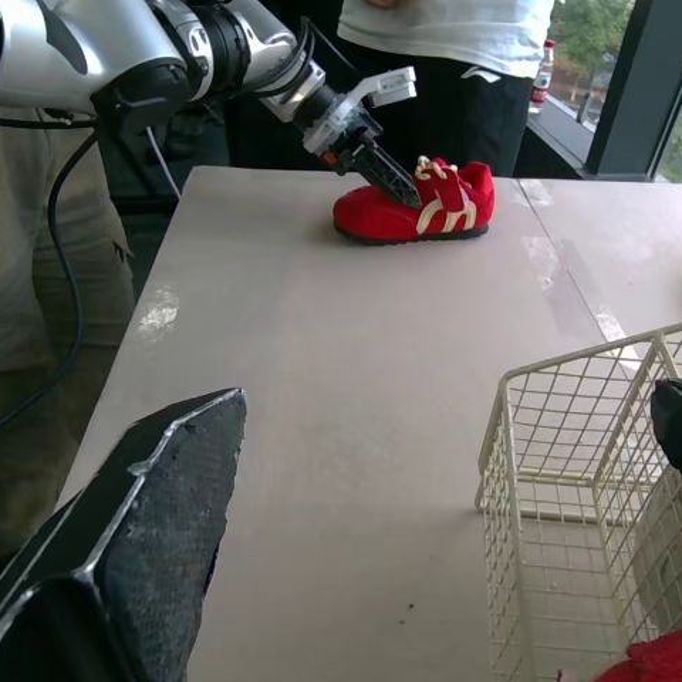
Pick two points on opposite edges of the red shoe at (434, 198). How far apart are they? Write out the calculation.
True span ≈ 15.3 cm
Endpoints: (336, 205), (493, 194)
Span in the image = √((493 − 336)² + (205 − 194)²) = 157 px
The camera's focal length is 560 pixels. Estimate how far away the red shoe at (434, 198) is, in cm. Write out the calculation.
Depth = focal length × true span ÷ span in the image = 560 × 15.3 ÷ 157 = 54.6 cm
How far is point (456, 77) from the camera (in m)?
0.805
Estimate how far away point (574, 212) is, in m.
0.607
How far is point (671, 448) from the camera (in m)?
0.097
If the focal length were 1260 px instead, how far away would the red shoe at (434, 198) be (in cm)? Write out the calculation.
Depth = focal length × true span ÷ span in the image = 1260 × 15.3 ÷ 157 = 122.8 cm
